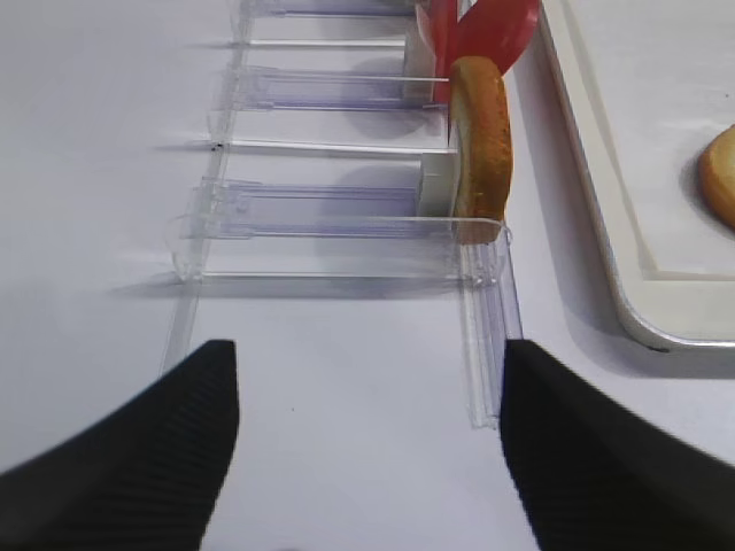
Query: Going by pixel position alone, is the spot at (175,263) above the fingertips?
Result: Yes.
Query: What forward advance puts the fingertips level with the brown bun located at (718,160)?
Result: 9.6 inches.
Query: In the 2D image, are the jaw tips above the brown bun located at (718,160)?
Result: No.
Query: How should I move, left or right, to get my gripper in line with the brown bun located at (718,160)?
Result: Right.
